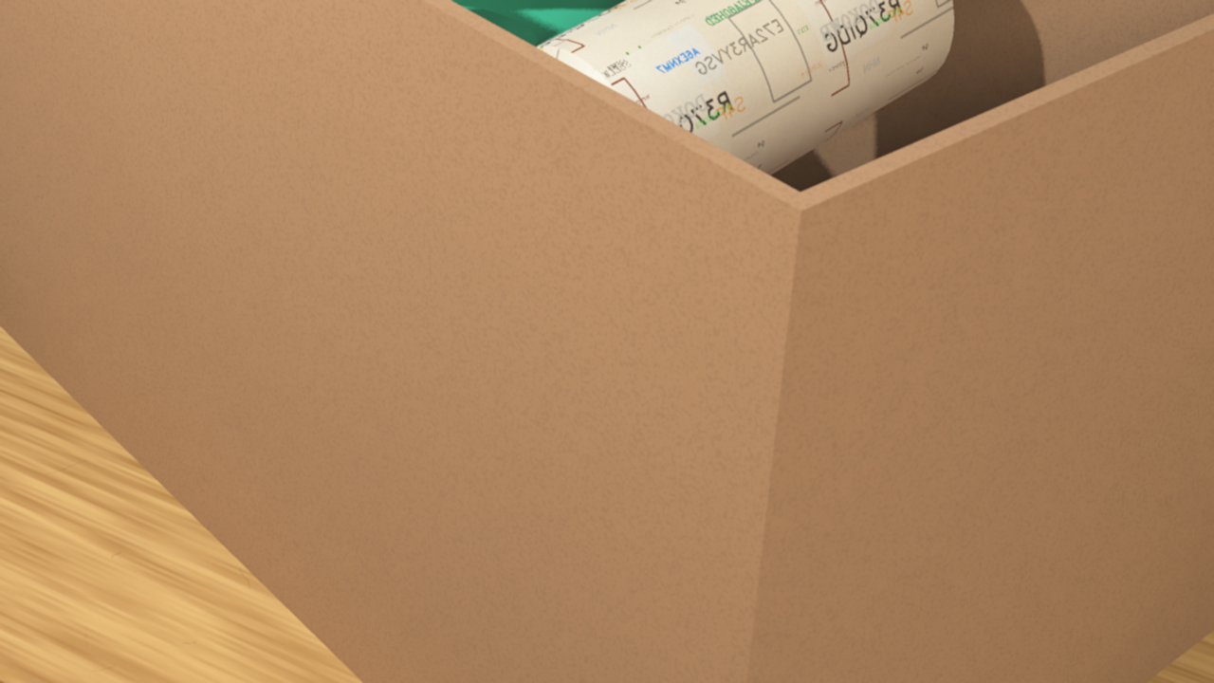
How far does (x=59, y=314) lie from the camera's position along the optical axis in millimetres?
594

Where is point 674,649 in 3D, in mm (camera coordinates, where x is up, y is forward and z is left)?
(-64, 375, -14)

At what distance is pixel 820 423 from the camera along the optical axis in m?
0.332

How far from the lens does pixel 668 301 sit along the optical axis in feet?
1.096

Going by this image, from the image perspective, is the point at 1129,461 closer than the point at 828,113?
Yes

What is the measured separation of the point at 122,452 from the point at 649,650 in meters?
0.268

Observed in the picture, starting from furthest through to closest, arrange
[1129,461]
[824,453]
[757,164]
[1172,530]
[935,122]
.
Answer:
[935,122] → [757,164] → [1172,530] → [1129,461] → [824,453]

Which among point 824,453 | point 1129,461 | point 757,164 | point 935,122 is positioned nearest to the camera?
point 824,453

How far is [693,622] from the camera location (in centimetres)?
36.6

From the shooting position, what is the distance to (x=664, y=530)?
36.2cm

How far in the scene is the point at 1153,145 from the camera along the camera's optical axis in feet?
1.216

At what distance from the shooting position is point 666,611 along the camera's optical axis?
14.66 inches

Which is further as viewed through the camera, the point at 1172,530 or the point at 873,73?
the point at 873,73

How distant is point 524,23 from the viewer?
602 millimetres

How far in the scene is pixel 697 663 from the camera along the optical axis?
37.0 centimetres

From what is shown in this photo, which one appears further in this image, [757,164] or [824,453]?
[757,164]

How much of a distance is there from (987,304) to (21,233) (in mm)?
362

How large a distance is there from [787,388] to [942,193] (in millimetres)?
45

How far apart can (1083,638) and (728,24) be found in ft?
0.629

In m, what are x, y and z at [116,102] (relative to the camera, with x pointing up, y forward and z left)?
(0.066, 0.497, 0.136)

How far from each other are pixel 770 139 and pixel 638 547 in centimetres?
17.2

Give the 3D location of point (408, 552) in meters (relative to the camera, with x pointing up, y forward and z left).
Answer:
(-0.054, 0.456, 0.051)

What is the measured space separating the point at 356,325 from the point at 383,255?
0.029m
